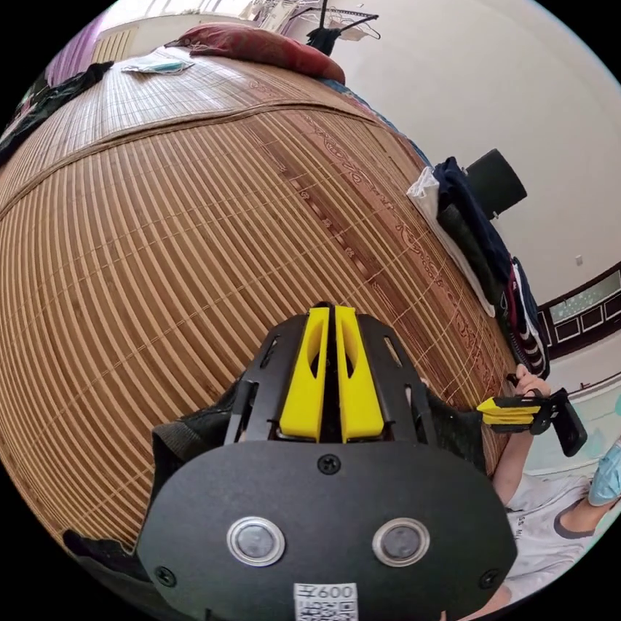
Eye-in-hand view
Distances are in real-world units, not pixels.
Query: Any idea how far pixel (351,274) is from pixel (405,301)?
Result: 90mm
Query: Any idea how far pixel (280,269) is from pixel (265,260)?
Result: 18mm
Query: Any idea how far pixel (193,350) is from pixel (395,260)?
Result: 270mm
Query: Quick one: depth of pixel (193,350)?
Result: 150mm
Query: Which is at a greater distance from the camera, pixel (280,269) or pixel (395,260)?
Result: pixel (395,260)
